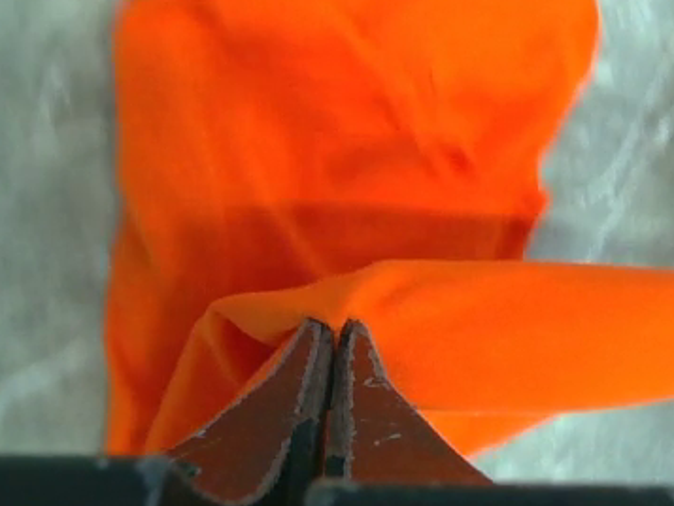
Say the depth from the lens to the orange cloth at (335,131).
27.9 centimeters
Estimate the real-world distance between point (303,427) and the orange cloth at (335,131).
20.0 centimeters
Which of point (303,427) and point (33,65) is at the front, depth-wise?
point (303,427)
